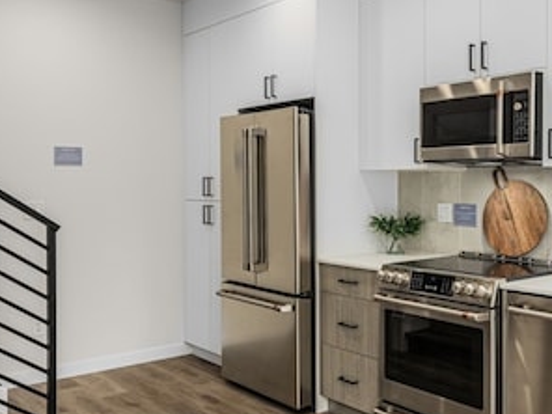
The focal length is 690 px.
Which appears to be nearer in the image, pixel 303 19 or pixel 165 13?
pixel 303 19

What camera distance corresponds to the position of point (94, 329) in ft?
16.5

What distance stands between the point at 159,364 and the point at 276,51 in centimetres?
238

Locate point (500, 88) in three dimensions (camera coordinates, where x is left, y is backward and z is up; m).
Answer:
(-1.01, -3.00, 0.54)

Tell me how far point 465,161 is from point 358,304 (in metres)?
0.97

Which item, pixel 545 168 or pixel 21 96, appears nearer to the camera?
pixel 545 168

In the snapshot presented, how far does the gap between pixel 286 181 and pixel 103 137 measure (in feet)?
5.63

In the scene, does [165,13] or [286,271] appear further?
[165,13]

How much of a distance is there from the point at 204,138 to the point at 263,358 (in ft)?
5.58

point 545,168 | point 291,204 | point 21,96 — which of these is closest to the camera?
point 545,168

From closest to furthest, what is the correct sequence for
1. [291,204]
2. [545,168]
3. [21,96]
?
[545,168] < [291,204] < [21,96]

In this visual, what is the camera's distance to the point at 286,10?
416 cm

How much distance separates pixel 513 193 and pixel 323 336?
52.8 inches

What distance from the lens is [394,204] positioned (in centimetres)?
421

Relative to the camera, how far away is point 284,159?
389cm

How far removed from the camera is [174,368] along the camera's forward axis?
5.02 m

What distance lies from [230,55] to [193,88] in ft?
1.86

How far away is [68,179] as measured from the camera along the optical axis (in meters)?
4.92

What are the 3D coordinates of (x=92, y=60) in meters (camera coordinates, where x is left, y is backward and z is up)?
(1.22, -4.97, 1.00)

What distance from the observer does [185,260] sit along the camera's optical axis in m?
5.36

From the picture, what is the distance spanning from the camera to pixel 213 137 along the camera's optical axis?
4.95 meters

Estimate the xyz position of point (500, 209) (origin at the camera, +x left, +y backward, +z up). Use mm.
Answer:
(-1154, -3428, -17)

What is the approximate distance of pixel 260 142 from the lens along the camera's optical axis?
4095 millimetres
